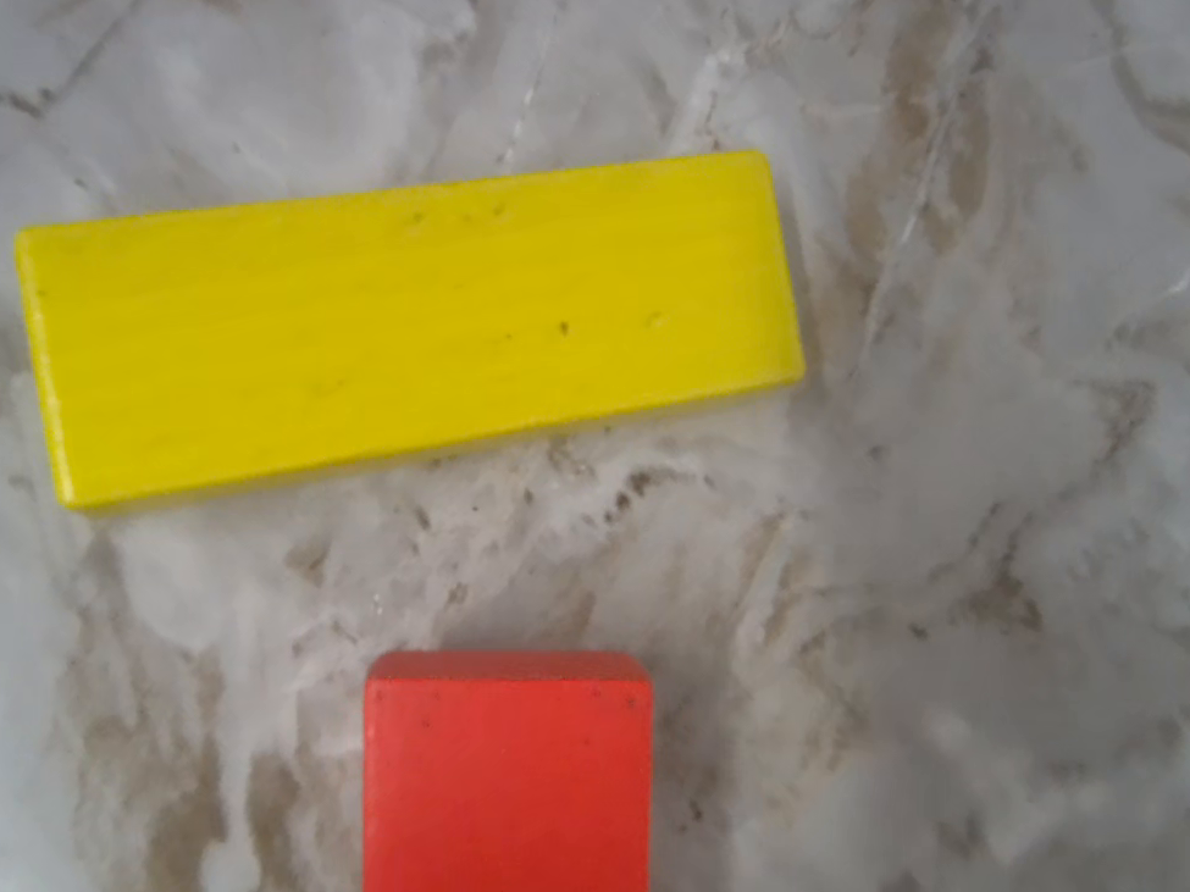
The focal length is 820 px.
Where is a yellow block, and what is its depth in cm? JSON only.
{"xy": [265, 338], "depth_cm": 9.1}
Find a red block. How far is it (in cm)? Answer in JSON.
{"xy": [509, 740], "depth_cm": 8.3}
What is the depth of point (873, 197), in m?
0.124
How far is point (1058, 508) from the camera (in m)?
0.128
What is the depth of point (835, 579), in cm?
11.9
